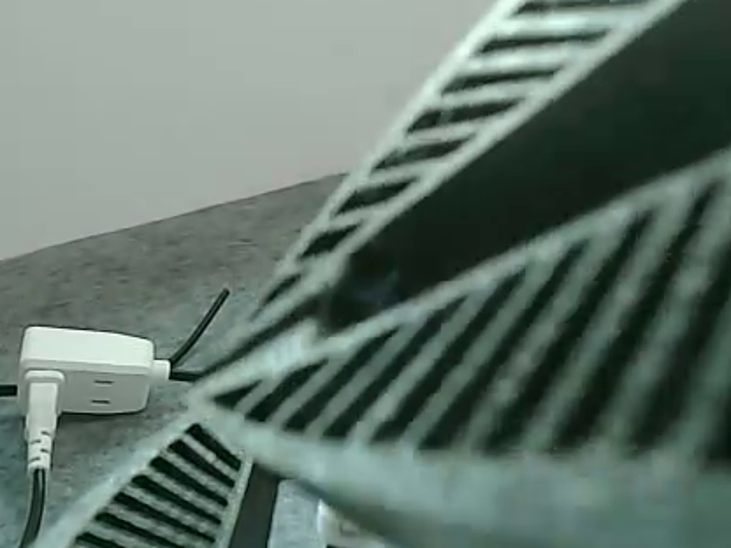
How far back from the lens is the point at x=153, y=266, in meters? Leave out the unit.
0.446

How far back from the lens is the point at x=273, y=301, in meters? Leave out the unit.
0.084

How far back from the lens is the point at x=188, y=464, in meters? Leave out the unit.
0.101

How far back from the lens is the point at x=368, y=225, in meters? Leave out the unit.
0.078

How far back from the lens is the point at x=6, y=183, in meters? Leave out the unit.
0.411

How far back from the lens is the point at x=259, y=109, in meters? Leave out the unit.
0.469

